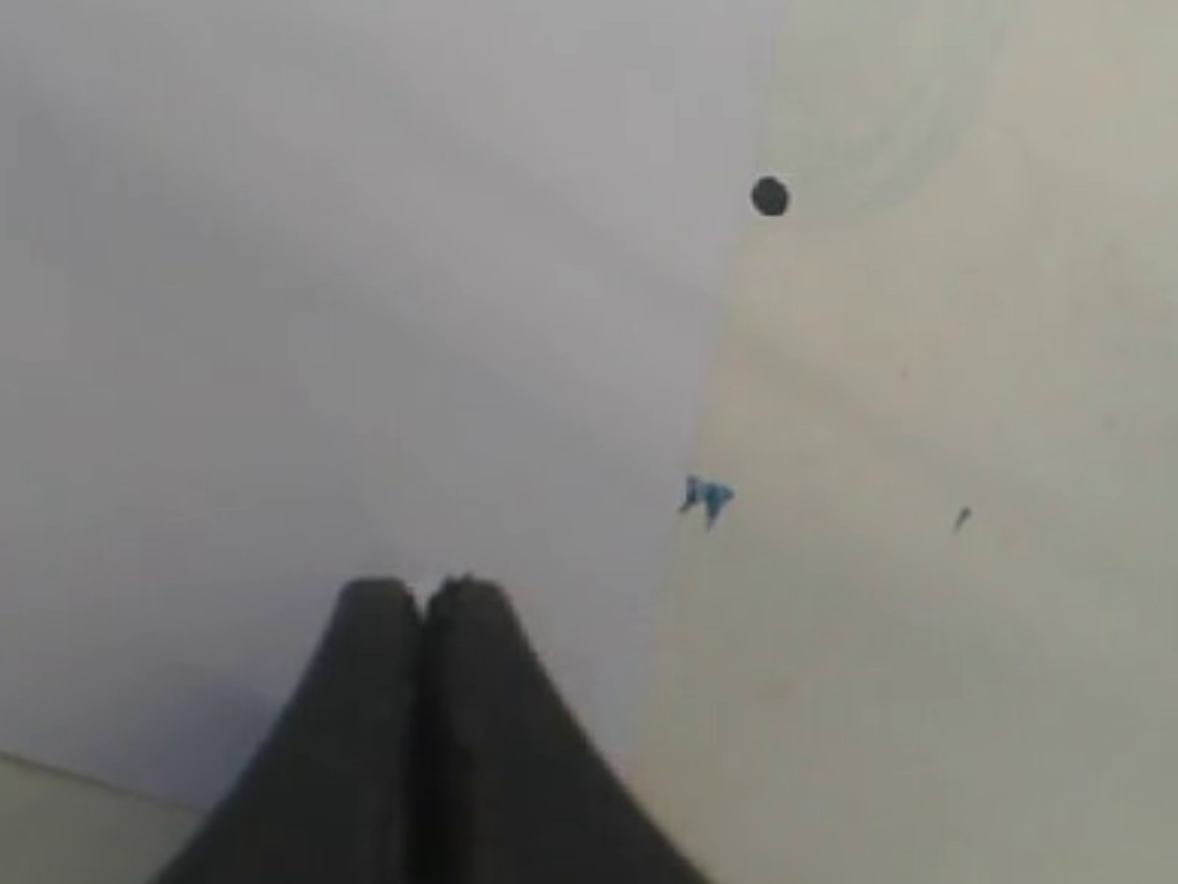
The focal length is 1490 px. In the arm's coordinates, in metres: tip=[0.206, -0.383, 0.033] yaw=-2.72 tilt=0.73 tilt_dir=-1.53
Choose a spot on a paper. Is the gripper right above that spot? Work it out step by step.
Paper: at (47, 150)
Going straight down, the gripper lands at: (406, 694)
Error right in the image ≈ -0.033 m
Error up in the image ≈ 0.044 m
Image right, in the arm's axes = (cos(yaw), sin(yaw)) = (cos(-2.72), sin(-2.72)) = (-0.912, -0.409)
Image up, in the arm's axes = (-sin(yaw), cos(yaw)) = (0.409, -0.912)
Move = error right × image right + error up × image up = -0.033 × (-0.912, -0.409) + 0.044 × (0.409, -0.912) = (0.048, -0.027) m
Goal = tip + move = (0.206, -0.383) + (0.048, -0.027) = (0.254, -0.410) m
Length of the move = √(0.048² + (-0.027)²) = 0.055 m
Lined up (within 0.02 m)? 0.055 ≥ 0.02, so no
